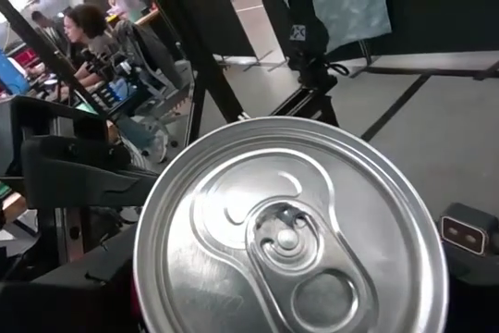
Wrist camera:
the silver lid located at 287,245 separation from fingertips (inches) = 1.8
